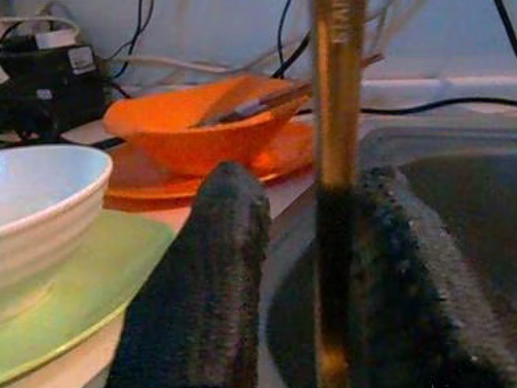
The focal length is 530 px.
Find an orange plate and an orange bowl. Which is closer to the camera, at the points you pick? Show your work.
Orange plate: pixel (134, 178), depth ≈ 47.7 cm
Orange bowl: pixel (211, 145), depth ≈ 42.8 cm
Depths: 42.8 < 47.7
Closer: orange bowl
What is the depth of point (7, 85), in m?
0.713
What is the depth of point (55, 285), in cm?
30.6
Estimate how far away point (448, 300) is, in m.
0.063
